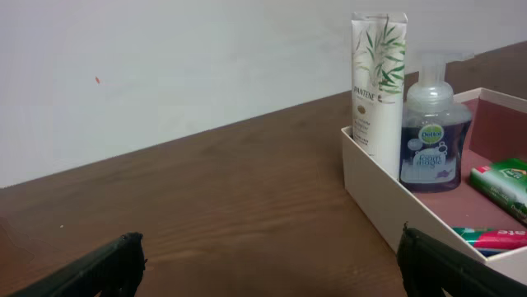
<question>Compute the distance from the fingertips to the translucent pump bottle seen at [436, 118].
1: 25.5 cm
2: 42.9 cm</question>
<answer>1: 25.5 cm</answer>
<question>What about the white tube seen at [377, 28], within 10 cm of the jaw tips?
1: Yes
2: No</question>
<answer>2: No</answer>
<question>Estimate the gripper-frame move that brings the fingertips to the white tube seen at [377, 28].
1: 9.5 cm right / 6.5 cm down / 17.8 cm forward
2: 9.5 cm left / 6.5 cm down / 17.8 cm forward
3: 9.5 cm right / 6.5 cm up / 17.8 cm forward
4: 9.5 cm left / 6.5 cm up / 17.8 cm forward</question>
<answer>3: 9.5 cm right / 6.5 cm up / 17.8 cm forward</answer>
